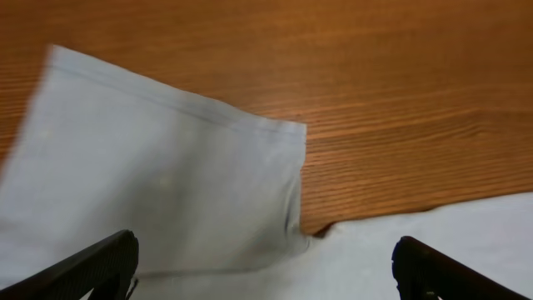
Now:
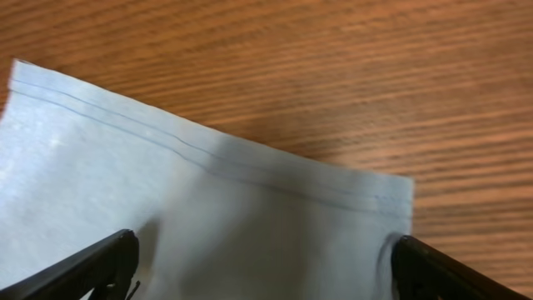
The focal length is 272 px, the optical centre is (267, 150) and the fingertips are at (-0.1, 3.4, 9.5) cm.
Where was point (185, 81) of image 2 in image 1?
[180, 69]
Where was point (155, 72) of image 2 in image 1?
[160, 62]
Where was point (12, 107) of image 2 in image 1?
[53, 79]
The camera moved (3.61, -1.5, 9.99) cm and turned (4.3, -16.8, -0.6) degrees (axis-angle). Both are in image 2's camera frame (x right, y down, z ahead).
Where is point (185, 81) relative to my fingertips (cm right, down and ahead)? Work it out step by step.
Same point in image 1: (180, 69)
Lens distortion: small
Without the rotation = (180, 69) rotated by (-4.3, 16.8, 0.6) degrees = (264, 94)
Shift in x = 264 - 185 = 79 px
Pixels from centre = 264 - 267 = -3 px
Depth = (focal length * move right - pixels from centre * move ahead) / shift = (272 * 3.61 - (-3) * 9.99) / 79 = (981.92 - (-29.97)) / 79 = 1011.89 / 79 = 12.8 cm
Right of the camera = (x - centre x) * depth / focal length = (185 - 267) * 12.8 / 272 = -3.9 cm
Down from the camera = (y - centre y) * depth / focal length = (81 - 150) * 12.8 / 272 = -3.2 cm
From the fingertips = (right, down, depth) - fingertips = (-3.9, -3.2, 12.8) - (-0.1, 3.4, 9.5) = (-3.8, -6.6, 3.3) cm
If I closed now, would that point be between the fingertips? no
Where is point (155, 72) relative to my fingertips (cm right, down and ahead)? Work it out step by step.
Same point in image 1: (160, 62)
Lens distortion: small
Without the rotation = (160, 62) rotated by (-4.3, 16.8, 0.6) degrees = (247, 88)
Shift in x = 247 - 155 = 92 px
Pixels from centre = 247 - 267 = -20 px
Depth = (focal length * move right - pixels from centre * move ahead) / shift = (272 * 3.61 - (-20) * 9.99) / 92 = (981.92 - (-199.8)) / 92 = 1181.72 / 92 = 12.8 cm
Right of the camera = (x - centre x) * depth / focal length = (155 - 267) * 12.8 / 272 = -5.3 cm
Down from the camera = (y - centre y) * depth / focal length = (72 - 150) * 12.8 / 272 = -3.7 cm
From the fingertips = (right, down, depth) - fingertips = (-5.3, -3.7, 12.8) - (-0.1, 3.4, 9.5) = (-5.2, -7.1, 3.3) cm
If I closed now, would that point be between the fingertips? no
